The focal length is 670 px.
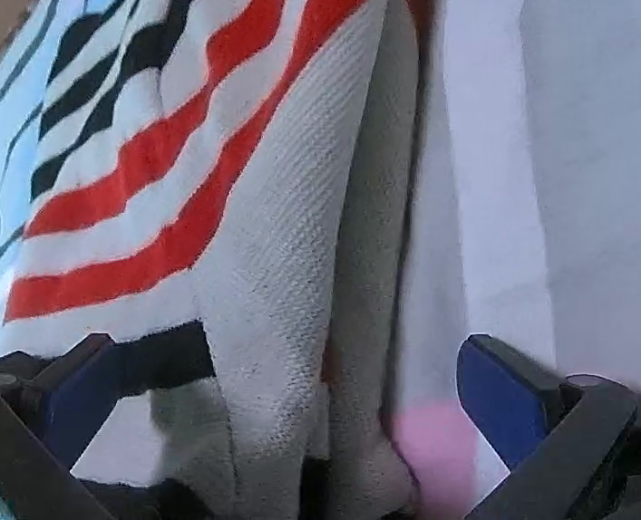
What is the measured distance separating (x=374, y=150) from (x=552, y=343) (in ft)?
0.232

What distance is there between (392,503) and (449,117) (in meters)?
0.102

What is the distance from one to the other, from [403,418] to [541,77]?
0.093 meters

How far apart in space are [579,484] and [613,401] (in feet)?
0.084

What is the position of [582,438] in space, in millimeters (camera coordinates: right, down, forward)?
(34, 24, 82)

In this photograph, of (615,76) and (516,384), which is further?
(615,76)

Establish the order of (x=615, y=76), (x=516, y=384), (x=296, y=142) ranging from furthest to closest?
(x=296, y=142), (x=615, y=76), (x=516, y=384)

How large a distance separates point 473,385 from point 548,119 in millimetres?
69

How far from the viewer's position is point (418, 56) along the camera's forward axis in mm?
194

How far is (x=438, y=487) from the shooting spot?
152 mm

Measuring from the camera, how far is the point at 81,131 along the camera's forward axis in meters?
0.297

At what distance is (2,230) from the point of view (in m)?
0.519

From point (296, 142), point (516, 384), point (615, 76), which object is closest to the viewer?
point (516, 384)

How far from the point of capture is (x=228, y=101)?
198mm

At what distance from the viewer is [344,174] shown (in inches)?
6.38

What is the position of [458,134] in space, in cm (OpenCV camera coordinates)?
(3.7, -3.3, 17.8)

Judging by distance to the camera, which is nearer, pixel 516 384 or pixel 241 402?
pixel 516 384

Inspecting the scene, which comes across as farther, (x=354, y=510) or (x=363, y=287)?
(x=363, y=287)

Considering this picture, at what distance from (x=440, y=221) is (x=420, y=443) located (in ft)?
0.190

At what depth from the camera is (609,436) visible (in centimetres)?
8.1

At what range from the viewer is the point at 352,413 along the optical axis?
163 millimetres

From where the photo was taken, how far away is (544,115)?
157mm

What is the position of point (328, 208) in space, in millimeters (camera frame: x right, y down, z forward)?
(2, -12, 159)
